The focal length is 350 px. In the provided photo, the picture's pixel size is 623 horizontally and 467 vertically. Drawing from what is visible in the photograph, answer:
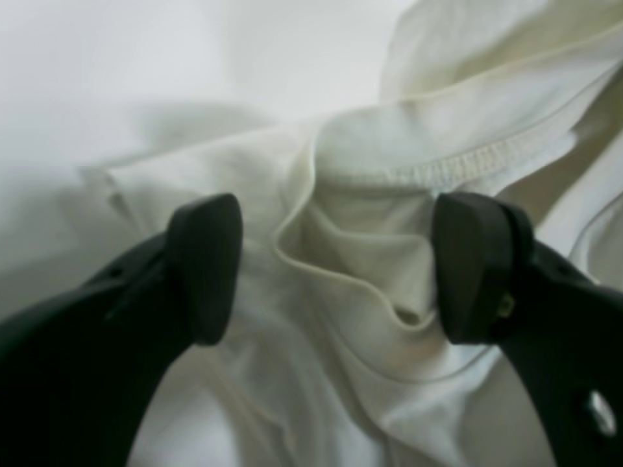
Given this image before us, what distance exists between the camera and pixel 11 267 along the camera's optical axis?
0.116 m

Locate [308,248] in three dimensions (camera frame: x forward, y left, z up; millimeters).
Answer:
(121, 1, -5)

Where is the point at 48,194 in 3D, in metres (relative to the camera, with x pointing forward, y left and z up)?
(0.124, 0.086, 0.013)

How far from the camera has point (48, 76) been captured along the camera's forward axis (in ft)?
0.439

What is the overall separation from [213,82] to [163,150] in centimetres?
4.1

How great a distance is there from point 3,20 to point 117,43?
0.034m

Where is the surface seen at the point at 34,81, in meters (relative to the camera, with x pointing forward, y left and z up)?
(0.131, 0.095, 0.053)

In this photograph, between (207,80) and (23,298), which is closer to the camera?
(23,298)

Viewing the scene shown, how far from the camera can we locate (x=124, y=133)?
0.139 m

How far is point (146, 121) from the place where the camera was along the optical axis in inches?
5.65

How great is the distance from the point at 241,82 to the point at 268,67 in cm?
1.8

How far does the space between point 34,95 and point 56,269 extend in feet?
0.202

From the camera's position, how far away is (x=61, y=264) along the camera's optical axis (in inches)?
4.76

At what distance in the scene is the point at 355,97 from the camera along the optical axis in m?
0.190

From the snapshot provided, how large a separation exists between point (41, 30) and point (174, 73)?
0.044 m

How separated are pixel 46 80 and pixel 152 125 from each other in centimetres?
3.5

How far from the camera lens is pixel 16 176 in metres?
0.122

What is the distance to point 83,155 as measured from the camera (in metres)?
0.132

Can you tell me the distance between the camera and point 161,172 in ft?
0.404
